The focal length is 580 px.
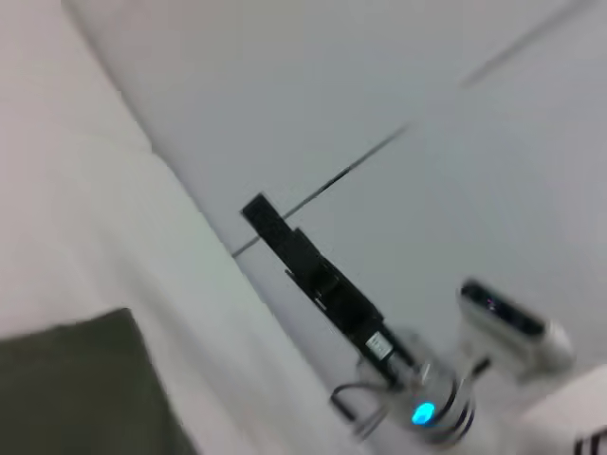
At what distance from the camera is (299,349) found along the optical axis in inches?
30.30

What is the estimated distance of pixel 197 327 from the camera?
54.8cm

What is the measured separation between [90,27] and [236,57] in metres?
0.221

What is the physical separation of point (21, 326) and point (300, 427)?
337 millimetres

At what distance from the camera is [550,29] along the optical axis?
27.59 inches

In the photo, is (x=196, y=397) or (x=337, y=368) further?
(x=337, y=368)

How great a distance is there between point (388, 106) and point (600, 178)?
0.268 m

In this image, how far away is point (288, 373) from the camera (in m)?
0.674

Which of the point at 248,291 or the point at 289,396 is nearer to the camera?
the point at 289,396

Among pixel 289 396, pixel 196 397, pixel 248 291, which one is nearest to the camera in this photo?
pixel 196 397

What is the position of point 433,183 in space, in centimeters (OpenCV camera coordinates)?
(17.4, -6.1, 73.6)

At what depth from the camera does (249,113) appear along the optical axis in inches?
30.83

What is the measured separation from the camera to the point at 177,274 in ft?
1.943

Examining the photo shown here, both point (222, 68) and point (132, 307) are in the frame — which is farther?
point (222, 68)

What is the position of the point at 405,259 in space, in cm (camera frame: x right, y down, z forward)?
(14.0, 3.6, 74.7)

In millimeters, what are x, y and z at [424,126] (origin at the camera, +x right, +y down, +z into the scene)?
(162, -133, 736)

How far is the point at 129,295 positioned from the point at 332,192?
13.97 inches

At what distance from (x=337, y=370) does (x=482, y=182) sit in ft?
1.005

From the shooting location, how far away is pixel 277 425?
55.6cm

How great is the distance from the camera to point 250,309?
2.335 ft

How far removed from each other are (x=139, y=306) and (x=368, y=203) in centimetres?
36.7

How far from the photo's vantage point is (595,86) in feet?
2.265

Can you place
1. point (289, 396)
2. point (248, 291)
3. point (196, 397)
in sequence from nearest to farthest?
point (196, 397)
point (289, 396)
point (248, 291)
